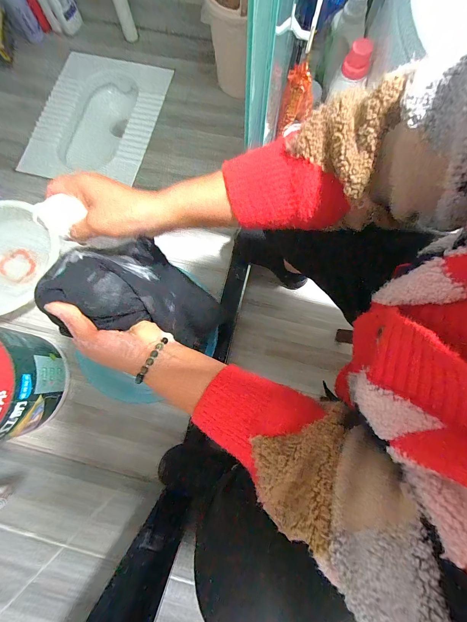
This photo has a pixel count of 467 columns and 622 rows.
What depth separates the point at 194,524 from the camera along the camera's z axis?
522 millimetres

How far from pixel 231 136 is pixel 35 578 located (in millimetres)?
1161

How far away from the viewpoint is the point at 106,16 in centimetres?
100.6

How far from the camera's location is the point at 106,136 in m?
1.109

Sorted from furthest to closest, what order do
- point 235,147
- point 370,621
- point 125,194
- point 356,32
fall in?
1. point 235,147
2. point 356,32
3. point 125,194
4. point 370,621

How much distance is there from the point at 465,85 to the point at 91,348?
353mm

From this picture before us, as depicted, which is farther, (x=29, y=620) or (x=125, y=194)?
(x=29, y=620)

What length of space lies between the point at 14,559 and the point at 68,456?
0.349 m

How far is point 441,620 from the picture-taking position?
5.29 inches

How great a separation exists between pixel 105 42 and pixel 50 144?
0.528 m

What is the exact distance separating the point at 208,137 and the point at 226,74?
0.755 ft

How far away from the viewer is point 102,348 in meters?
0.270

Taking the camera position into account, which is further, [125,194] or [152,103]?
[152,103]

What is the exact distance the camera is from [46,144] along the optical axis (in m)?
0.960

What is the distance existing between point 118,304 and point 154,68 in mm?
1207

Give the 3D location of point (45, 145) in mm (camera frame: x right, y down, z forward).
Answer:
(-686, -607, 960)

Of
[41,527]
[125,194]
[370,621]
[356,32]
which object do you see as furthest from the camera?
[356,32]

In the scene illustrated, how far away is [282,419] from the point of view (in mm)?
262

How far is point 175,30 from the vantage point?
101.6 cm

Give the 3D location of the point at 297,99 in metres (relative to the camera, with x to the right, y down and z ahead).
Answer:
(0.161, -0.531, 0.658)

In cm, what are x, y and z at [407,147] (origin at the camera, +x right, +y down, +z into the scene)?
(14.7, -13.8, 22.1)

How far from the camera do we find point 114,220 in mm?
259

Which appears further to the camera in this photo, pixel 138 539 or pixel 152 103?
pixel 152 103
